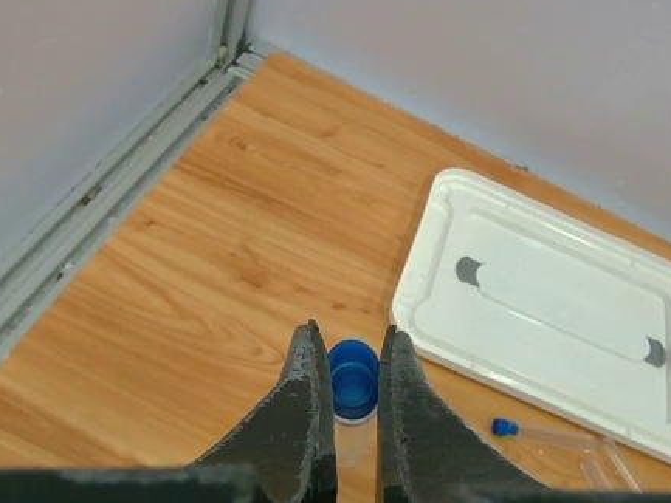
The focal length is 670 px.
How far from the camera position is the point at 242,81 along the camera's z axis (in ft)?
2.260

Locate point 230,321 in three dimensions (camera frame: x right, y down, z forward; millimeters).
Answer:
(-76, 51, 487)

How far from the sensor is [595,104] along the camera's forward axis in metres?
0.638

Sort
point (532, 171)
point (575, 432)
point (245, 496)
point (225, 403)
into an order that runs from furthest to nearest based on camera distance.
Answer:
1. point (532, 171)
2. point (575, 432)
3. point (225, 403)
4. point (245, 496)

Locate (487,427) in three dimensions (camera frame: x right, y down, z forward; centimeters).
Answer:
(11.2, 13.1, 48.7)

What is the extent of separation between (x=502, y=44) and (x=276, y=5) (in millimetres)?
234

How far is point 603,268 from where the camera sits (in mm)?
625

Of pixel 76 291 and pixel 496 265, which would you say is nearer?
pixel 76 291

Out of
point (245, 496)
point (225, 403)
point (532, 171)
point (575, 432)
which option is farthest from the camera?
point (532, 171)

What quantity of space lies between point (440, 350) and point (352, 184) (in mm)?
181

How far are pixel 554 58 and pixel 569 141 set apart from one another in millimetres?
91

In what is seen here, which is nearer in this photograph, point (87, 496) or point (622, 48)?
point (87, 496)

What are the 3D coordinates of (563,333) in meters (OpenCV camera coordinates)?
(0.195, 0.070, 0.561)

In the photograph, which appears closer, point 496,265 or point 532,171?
point 496,265

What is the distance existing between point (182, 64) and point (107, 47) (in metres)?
0.150

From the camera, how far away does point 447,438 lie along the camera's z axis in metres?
0.086

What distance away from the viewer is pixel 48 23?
44.7cm

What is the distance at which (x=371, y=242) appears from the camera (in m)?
0.572

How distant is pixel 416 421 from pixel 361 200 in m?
0.513

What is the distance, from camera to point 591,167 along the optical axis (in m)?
0.682

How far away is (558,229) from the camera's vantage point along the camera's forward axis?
2.077ft

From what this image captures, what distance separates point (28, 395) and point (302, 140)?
32.7 centimetres

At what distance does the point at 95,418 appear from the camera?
420 millimetres
